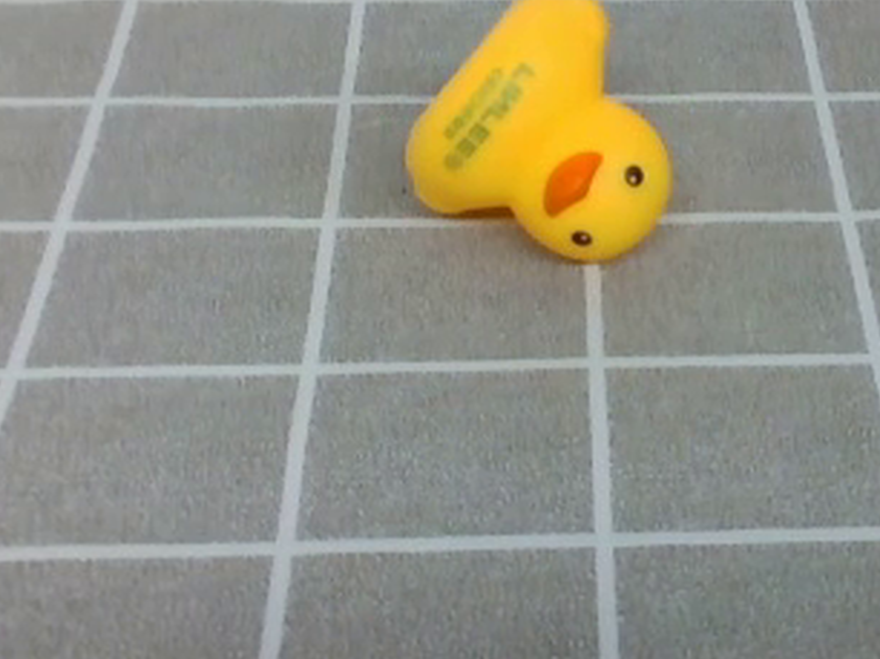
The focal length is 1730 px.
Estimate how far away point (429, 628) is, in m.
0.256
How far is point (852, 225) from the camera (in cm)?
33.0
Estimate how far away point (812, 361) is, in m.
0.301
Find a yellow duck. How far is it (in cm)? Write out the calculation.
Position in the image: (524, 133)
Endpoints: (464, 65), (655, 223)
Span in the image = √((655 - 464)² + (223 - 65)²) = 248 px
Real span ≈ 4.3 cm
Distance from the camera = focal length × real span / span in the image = 1730 × 4.3 / 248 = 30.0 cm
